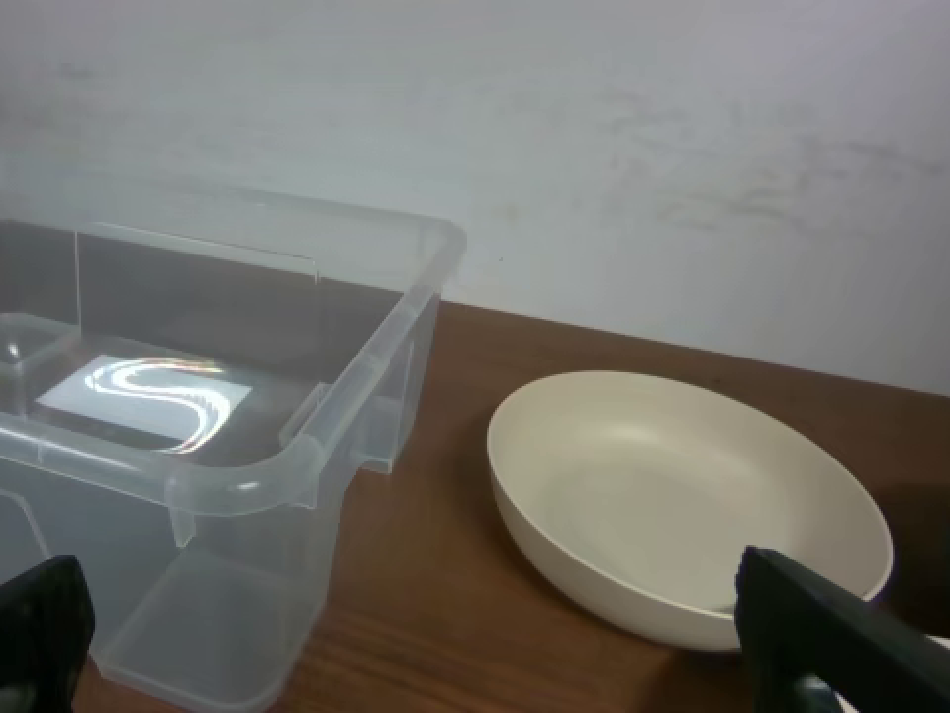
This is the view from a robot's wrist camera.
Input: Please say distance from gripper finger tip until the container @ 97,357. I need it in centimeters. Reply in plain English.
Output: Approximately 44.6 cm.
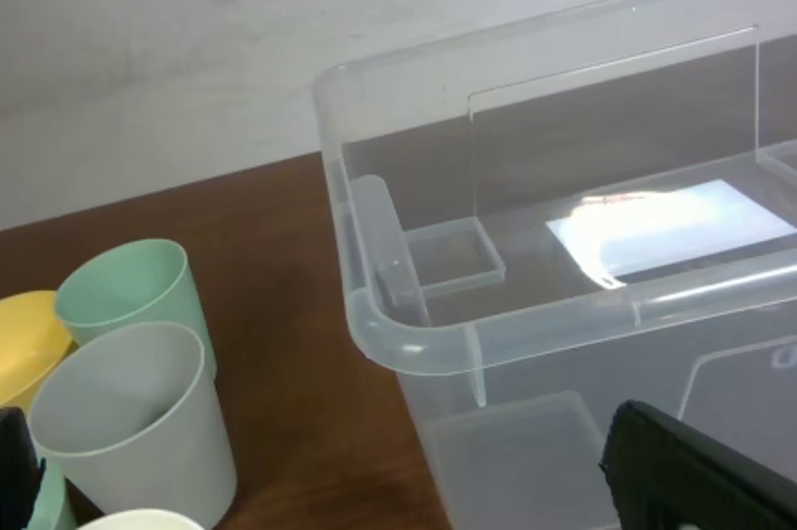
Input: Please say distance from gripper finger tip until the container @ 623,162. I need it in centimeters. Reply in plain English.
Output: Approximately 39.6 cm.
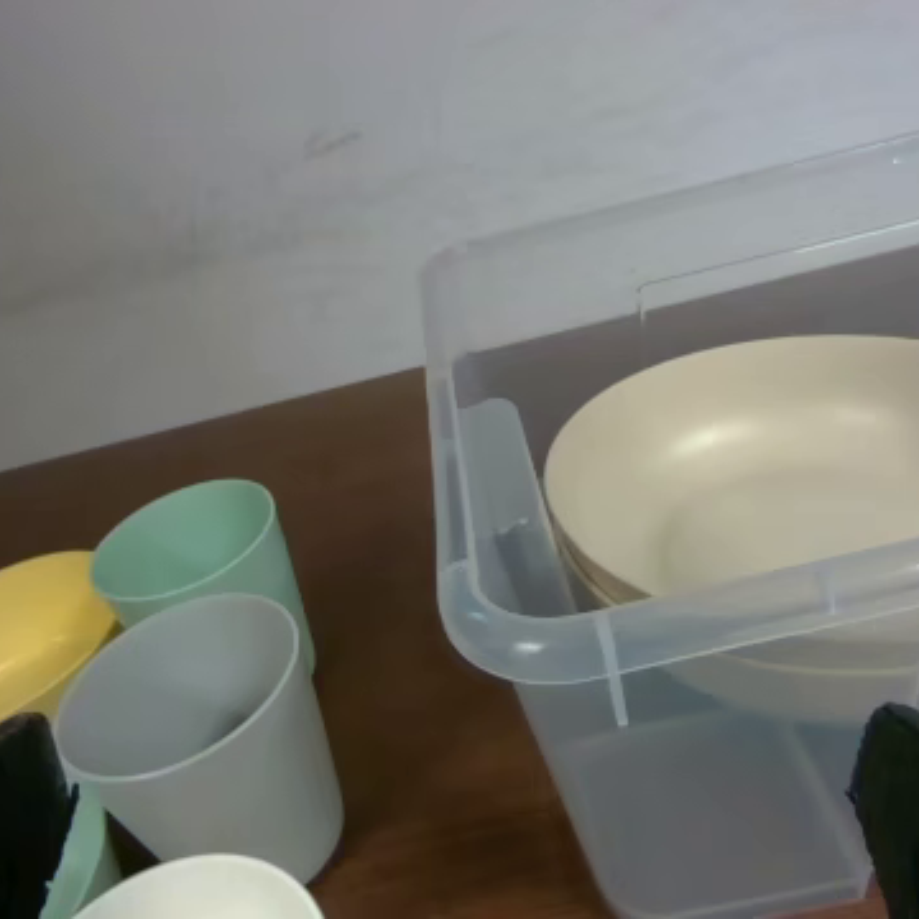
Input: Please say distance from gripper finger tip until the green cup @ 197,547. I need it in centimeters. Reply in plain English.
Output: Approximately 29.2 cm.
